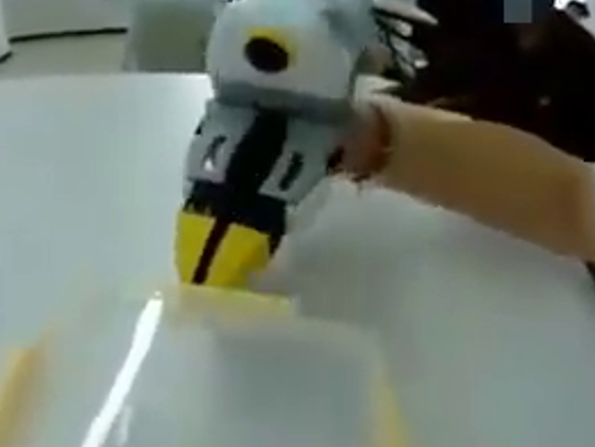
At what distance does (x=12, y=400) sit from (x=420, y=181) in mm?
312

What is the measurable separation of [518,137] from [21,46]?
5.114 metres

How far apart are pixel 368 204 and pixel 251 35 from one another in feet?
0.800

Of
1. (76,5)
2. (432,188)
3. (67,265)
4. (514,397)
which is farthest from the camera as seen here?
(76,5)

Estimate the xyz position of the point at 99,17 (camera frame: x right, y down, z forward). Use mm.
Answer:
(-1738, -2130, 4163)

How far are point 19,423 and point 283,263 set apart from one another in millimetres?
214

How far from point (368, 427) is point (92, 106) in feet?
1.768

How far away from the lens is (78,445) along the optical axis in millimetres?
204

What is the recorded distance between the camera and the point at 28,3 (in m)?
3.925

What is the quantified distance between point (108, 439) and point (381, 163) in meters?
0.257

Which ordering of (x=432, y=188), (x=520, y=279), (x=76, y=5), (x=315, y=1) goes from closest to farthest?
(x=315, y=1) < (x=432, y=188) < (x=520, y=279) < (x=76, y=5)

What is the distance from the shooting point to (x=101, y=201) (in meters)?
0.395

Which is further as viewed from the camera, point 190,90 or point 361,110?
point 190,90

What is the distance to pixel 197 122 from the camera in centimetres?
56.7

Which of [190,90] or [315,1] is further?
[190,90]

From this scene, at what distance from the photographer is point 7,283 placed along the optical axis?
295 millimetres

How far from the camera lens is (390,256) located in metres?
0.388

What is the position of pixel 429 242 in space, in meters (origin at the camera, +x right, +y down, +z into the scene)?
(0.117, 0.012, 0.415)

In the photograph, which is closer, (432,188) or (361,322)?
(361,322)

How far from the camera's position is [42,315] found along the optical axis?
27.4 centimetres

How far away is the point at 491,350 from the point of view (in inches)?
12.54

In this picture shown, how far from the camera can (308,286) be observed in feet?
1.113

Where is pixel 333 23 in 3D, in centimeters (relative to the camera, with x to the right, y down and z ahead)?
(2.5, -10.6, 24.2)
